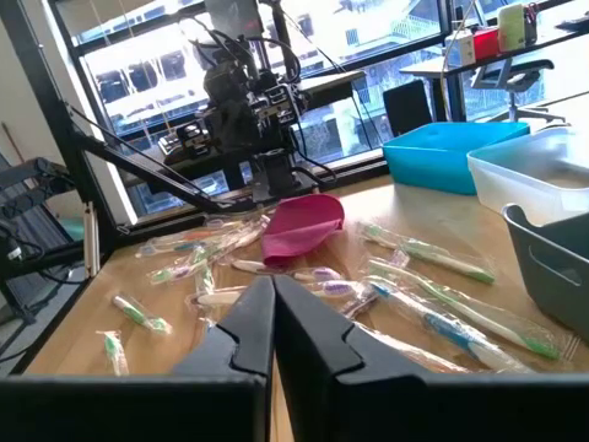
How far past the fingertips, in the pointing direction, is the smooth grey bin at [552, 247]? Tell me briefly. Roughly 5.9 inches ahead of the tips.
I need to line up with the smooth grey bin. How far sideways? Tell me briefly. It's 7.9 inches right.
